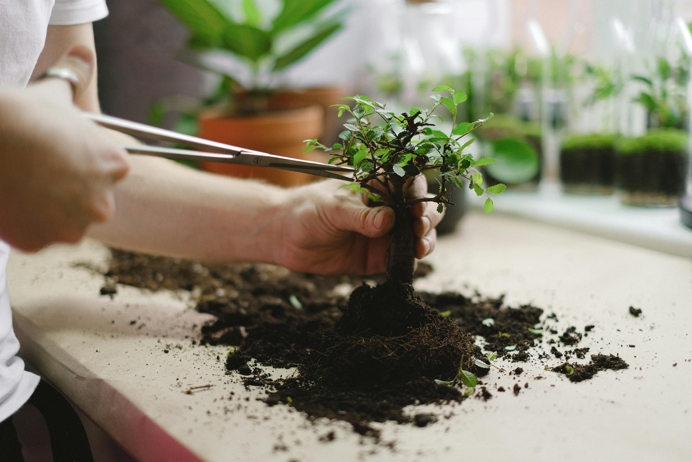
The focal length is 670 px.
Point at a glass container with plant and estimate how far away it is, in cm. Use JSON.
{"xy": [652, 167], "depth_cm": 85.7}
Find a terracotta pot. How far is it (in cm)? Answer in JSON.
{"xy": [266, 140], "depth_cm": 90.1}
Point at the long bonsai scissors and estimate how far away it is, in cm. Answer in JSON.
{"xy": [212, 145], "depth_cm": 51.7}
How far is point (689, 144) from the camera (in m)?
0.840
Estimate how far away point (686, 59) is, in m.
0.817
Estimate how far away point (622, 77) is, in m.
0.895
